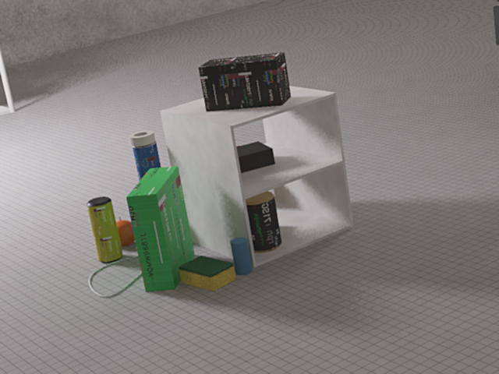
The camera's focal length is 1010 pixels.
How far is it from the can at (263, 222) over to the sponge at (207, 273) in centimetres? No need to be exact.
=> about 18 cm
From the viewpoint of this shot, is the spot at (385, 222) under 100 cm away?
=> nope
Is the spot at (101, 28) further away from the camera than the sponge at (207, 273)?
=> yep
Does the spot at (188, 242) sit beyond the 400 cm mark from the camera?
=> nope
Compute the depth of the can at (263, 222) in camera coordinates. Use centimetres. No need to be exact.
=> about 200 cm
